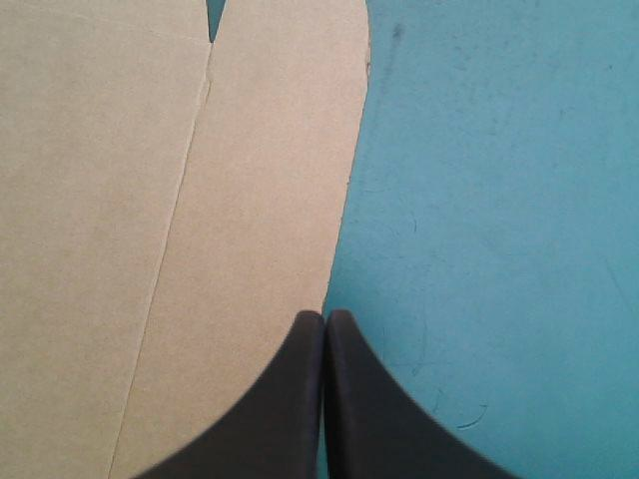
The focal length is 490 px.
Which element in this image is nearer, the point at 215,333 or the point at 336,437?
the point at 336,437

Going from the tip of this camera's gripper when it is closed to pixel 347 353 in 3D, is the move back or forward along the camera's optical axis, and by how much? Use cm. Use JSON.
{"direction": "back", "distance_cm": 2.7}

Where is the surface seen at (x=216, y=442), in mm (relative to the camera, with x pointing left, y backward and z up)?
(14, -67, -31)

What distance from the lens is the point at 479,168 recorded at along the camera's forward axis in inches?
11.71

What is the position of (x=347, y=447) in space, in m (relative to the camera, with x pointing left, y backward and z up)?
(-0.004, -0.067, -0.031)

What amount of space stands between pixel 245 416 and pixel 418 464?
0.087 feet

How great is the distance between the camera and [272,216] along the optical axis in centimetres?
29.3

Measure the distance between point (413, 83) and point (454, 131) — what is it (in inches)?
1.53

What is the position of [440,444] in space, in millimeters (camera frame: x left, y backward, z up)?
(-17, -68, -31)

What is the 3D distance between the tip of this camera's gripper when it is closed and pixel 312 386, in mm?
38

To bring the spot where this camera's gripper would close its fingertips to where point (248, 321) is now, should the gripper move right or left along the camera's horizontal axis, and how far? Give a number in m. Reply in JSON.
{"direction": "left", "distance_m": 0.042}

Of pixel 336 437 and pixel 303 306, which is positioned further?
pixel 303 306

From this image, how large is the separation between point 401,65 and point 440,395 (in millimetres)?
197

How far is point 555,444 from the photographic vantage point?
10.88 inches

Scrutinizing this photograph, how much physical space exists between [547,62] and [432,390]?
0.21 meters

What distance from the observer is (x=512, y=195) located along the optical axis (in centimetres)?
29.5

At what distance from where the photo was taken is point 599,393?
0.28m

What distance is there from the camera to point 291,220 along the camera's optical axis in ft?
0.96

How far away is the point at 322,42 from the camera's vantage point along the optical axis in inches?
12.14

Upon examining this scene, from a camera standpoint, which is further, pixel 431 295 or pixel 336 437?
pixel 431 295

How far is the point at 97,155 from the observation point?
295 mm

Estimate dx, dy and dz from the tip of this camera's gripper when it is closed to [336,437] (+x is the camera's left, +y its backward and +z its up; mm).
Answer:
(-2, 39, -5)

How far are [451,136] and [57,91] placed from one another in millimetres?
240

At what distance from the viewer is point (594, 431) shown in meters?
0.28

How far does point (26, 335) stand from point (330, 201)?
18.8 centimetres
